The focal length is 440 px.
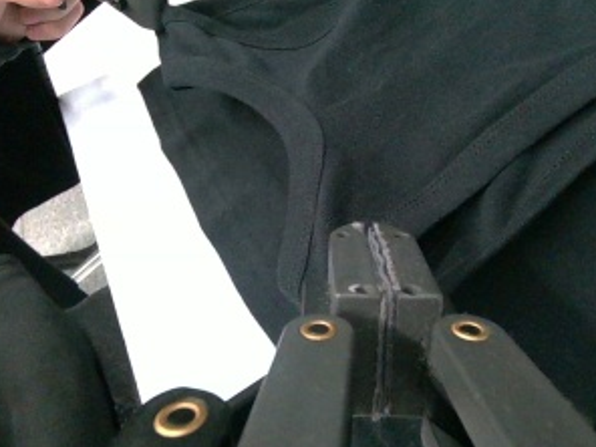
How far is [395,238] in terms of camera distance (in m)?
0.099

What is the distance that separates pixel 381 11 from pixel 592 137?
0.134 m

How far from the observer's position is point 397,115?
0.647 feet

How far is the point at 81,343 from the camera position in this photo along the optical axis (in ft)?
1.072

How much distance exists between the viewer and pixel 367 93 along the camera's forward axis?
0.212 m

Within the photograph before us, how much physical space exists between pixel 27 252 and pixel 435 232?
462 millimetres

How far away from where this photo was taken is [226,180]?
0.248 m

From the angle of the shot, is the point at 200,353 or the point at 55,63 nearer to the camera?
the point at 200,353

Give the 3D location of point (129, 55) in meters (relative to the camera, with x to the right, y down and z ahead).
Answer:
(-0.147, -0.148, 0.392)

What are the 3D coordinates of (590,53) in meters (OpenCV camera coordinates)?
(0.116, -0.068, 0.166)

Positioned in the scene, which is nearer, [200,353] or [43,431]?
[200,353]

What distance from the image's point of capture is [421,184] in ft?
0.559

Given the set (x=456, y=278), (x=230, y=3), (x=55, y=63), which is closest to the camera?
(x=456, y=278)

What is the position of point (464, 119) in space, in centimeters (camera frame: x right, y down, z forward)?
(6.9, -4.3, 17.8)

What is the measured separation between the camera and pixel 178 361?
206mm

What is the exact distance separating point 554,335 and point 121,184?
0.886 feet

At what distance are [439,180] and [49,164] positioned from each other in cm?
134.2

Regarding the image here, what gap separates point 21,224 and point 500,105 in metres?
1.701

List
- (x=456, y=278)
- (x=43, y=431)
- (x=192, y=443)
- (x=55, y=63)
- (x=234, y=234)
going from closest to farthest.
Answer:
(x=192, y=443) < (x=456, y=278) < (x=234, y=234) < (x=43, y=431) < (x=55, y=63)

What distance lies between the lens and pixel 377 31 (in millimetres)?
231

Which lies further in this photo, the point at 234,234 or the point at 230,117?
the point at 230,117

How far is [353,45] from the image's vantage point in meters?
0.232

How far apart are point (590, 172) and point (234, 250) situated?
0.504ft
